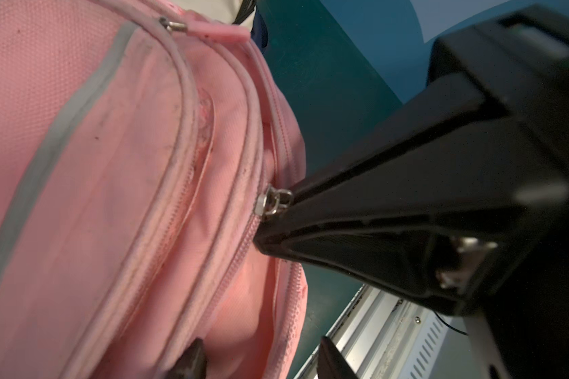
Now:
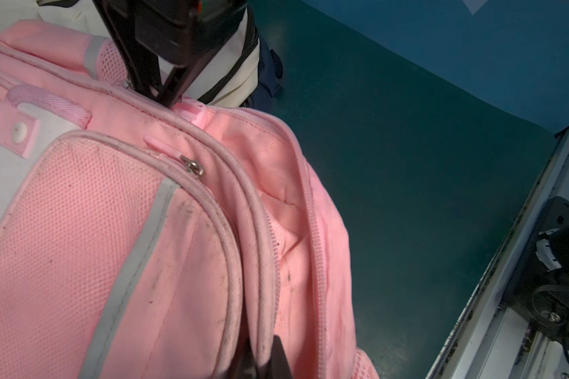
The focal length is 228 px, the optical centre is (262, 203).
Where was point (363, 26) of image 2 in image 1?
[337, 19]
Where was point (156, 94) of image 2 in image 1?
hidden
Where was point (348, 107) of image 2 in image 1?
[315, 97]
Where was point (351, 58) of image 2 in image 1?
[322, 48]
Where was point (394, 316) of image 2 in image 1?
[326, 271]
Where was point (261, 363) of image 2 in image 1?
moved
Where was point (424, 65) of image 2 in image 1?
[377, 73]
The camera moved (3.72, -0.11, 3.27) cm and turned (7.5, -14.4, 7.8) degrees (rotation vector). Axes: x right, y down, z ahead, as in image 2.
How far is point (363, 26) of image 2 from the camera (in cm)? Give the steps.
In image 1: (337, 19)
Lens distortion: small, but non-square pixels can throw off triangulation
Estimated depth ≈ 50.0 cm
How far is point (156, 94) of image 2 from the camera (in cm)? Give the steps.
In image 1: hidden, so can't triangulate
Estimated depth ≈ 13.3 cm
